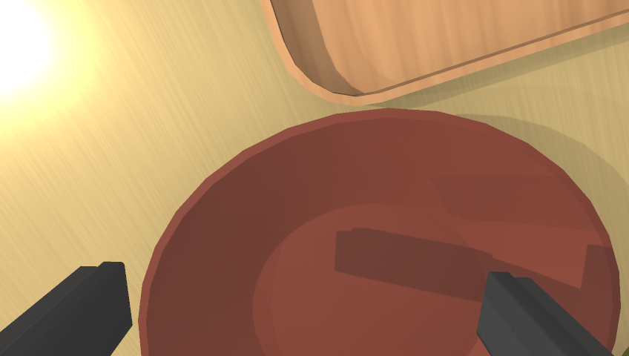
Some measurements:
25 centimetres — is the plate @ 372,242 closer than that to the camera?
Yep

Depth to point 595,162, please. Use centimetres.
14.2 centimetres

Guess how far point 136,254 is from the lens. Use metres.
0.151 metres

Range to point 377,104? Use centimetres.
13.4 centimetres

